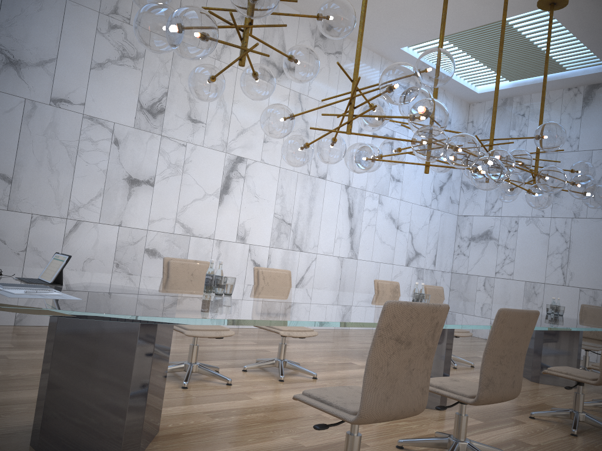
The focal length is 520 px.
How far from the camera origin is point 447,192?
1107cm

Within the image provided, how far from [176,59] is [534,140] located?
455cm

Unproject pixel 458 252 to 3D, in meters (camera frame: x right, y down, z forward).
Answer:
(3.38, 0.59, 11.21)

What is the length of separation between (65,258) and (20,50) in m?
4.09

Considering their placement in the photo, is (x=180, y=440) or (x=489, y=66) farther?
(x=489, y=66)

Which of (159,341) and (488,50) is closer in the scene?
(159,341)

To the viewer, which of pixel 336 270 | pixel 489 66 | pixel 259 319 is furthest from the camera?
pixel 489 66

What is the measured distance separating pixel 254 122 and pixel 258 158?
0.53 m

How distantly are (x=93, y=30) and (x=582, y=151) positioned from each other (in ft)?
27.6

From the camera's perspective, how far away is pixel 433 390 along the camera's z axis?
3.19 meters

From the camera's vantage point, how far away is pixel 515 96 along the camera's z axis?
10.7m

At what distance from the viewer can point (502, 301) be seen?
10.3 meters

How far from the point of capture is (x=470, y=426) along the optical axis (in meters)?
4.07

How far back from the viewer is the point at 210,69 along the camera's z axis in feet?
12.7

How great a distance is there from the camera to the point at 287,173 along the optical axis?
8198mm

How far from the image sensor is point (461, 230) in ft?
36.9

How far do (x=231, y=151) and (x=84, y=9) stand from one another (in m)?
2.54

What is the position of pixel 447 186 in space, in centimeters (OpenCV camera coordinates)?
(310, -83, 1105)

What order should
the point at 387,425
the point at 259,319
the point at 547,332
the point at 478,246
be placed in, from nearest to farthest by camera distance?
the point at 259,319 < the point at 387,425 < the point at 547,332 < the point at 478,246

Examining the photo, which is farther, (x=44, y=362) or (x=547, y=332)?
(x=547, y=332)

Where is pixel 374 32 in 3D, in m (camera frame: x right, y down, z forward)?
(1.21, -3.20, 8.60)

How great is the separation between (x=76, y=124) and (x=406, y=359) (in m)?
5.14

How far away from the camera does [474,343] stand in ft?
31.1
